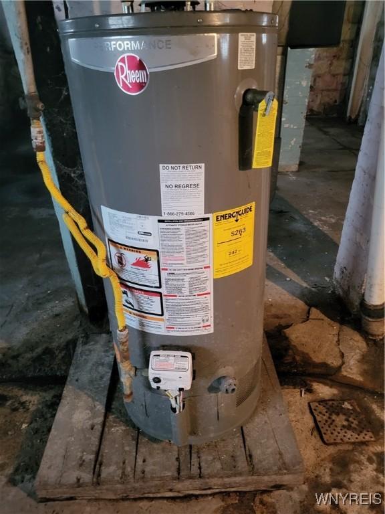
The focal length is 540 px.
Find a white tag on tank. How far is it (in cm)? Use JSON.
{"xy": [246, 51], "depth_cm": 122.7}
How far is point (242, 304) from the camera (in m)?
1.511
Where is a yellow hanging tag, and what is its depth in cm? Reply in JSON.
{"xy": [265, 135], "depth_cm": 131.5}
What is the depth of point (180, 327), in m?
1.476
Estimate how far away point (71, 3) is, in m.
1.616
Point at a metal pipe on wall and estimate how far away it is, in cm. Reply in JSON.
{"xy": [377, 254], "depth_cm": 205.8}
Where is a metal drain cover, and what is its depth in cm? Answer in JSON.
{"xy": [341, 421], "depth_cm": 184.1}
